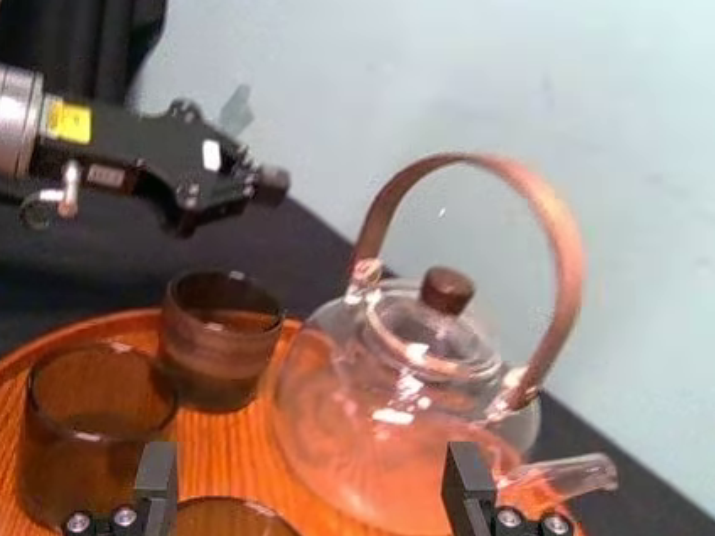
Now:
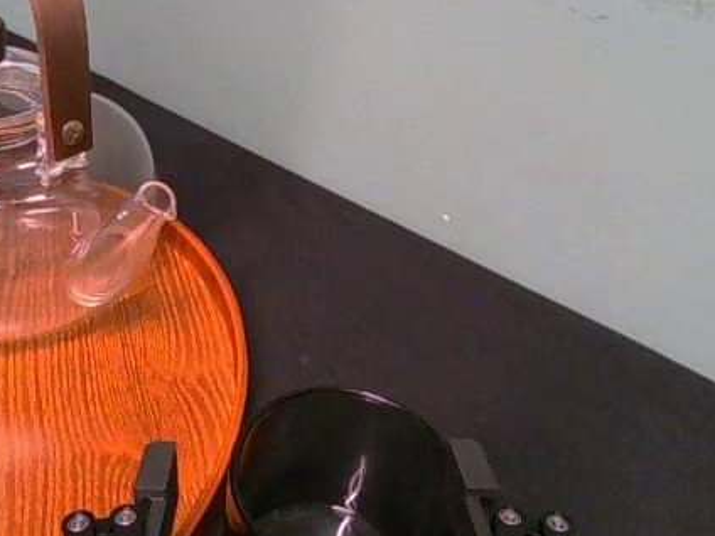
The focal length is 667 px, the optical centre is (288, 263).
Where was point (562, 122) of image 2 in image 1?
out of view
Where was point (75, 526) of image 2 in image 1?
on the gripper
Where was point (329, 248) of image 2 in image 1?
[625, 500]
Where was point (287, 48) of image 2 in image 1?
[595, 305]
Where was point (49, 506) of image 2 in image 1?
out of view
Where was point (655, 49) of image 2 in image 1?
out of view
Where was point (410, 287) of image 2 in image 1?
out of view
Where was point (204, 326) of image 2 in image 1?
out of view
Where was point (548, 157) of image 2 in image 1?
out of view
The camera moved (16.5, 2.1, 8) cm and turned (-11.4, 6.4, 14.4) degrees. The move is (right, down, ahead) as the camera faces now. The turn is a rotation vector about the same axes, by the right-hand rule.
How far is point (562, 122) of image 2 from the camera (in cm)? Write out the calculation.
In image 1: out of view, so can't triangulate
Depth ≈ 33.7 cm
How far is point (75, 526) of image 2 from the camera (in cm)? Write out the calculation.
In image 1: it moves with the camera, so can't triangulate
Depth ≈ 14.8 cm
